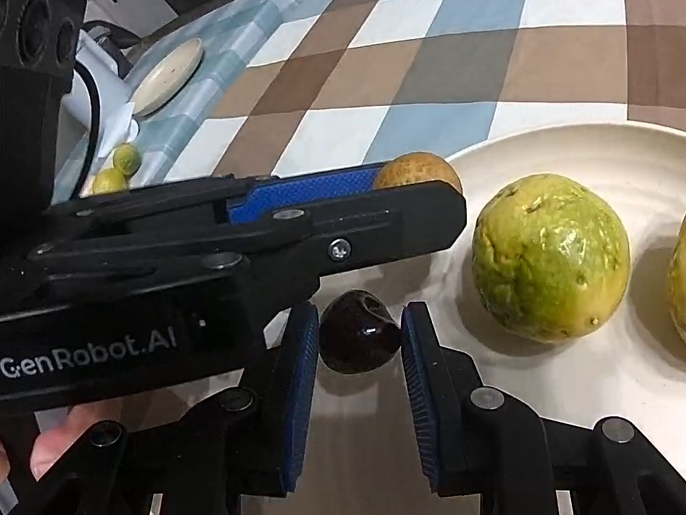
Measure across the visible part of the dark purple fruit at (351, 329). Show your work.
Real size ≈ 2.4 cm
Edges: (333, 300), (375, 368)
Apparent size = √((375 - 333)² + (368 - 300)²) = 80 px
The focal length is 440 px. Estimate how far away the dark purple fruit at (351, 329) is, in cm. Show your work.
Distance from the camera = focal length · real size / apparent size = 440 · 2.4 / 80 = 13.2 cm
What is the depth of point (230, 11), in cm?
88.0
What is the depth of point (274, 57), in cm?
37.5
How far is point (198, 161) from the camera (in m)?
0.333
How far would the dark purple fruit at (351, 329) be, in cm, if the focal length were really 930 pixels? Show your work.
Distance from the camera = focal length · real size / apparent size = 930 · 2.4 / 80 = 27.9 cm
